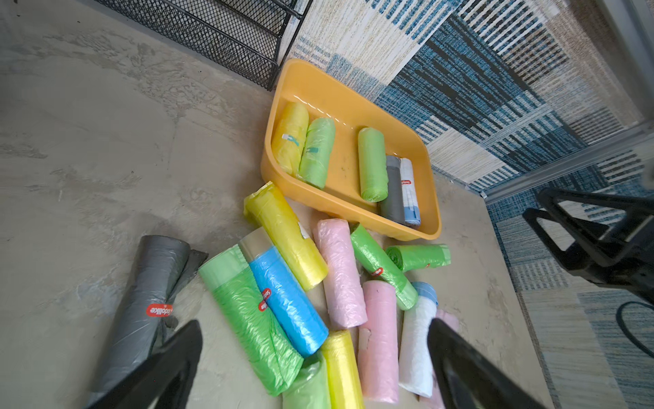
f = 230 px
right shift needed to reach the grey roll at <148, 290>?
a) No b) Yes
a

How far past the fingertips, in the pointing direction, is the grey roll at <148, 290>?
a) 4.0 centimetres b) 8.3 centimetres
b

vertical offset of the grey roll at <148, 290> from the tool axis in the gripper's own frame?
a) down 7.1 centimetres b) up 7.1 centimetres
a

